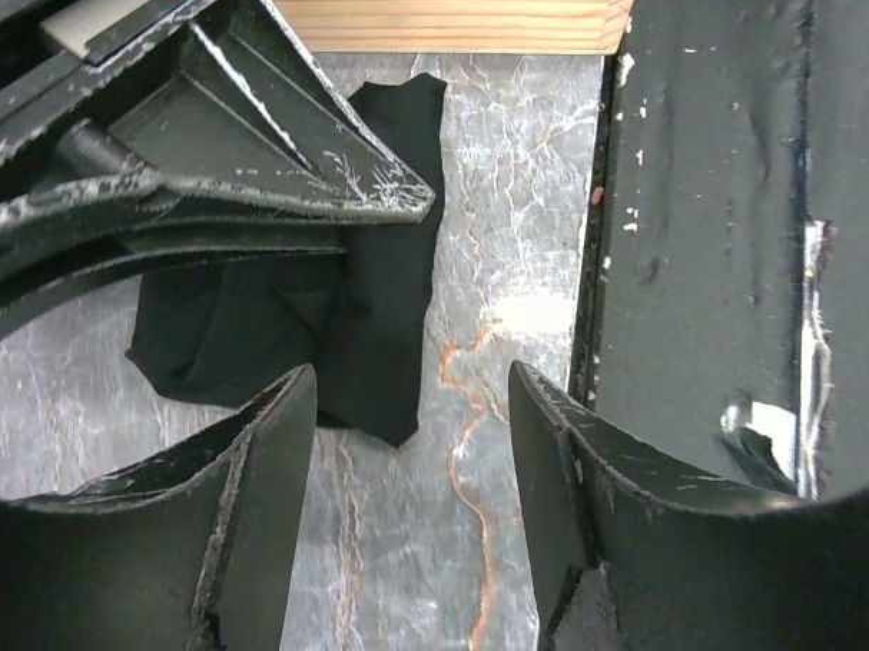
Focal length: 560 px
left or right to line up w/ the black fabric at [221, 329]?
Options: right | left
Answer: left
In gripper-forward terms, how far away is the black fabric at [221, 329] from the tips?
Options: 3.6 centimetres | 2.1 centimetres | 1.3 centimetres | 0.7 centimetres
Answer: 3.6 centimetres
